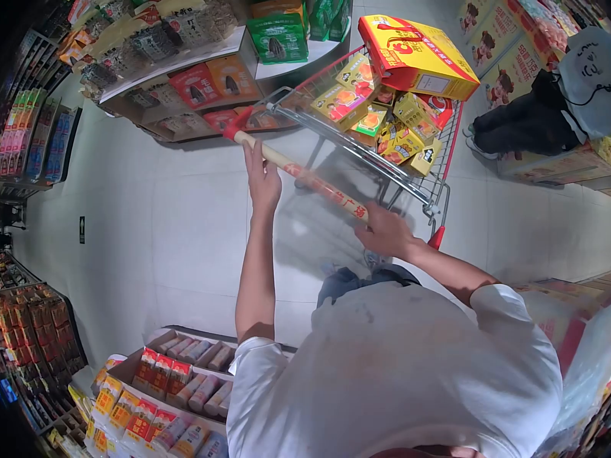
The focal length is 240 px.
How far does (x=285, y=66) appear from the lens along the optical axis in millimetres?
754

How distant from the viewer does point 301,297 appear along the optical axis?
1317 mm

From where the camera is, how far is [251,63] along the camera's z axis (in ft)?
2.435

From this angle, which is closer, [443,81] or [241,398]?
[241,398]

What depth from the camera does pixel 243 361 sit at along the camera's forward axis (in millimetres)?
295

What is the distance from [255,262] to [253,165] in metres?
0.177

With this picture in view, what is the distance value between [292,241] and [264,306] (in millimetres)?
971

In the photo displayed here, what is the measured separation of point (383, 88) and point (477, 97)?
1396mm

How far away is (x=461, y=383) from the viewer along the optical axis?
0.155m

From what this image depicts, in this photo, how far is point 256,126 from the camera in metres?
1.229

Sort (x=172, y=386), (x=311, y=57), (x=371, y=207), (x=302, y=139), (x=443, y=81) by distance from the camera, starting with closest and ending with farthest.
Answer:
(x=371, y=207) < (x=443, y=81) < (x=311, y=57) < (x=172, y=386) < (x=302, y=139)

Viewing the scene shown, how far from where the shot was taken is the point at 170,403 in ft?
2.539

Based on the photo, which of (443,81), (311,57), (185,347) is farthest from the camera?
(185,347)

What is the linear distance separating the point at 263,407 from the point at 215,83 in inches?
44.35

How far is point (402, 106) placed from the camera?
1.805 feet

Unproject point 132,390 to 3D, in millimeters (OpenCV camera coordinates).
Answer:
(-723, 650, 581)

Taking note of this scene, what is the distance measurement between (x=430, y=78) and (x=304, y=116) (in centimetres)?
38.4

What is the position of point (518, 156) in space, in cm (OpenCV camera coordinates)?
(136.3, -48.3, 99.0)

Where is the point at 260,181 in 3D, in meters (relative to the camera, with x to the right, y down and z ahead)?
(-0.081, -0.086, 0.411)

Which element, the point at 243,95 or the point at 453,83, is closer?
the point at 453,83

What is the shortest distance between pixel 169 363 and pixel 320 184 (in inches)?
49.39

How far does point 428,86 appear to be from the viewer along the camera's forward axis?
0.521 meters

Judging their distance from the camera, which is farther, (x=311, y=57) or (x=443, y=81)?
(x=311, y=57)
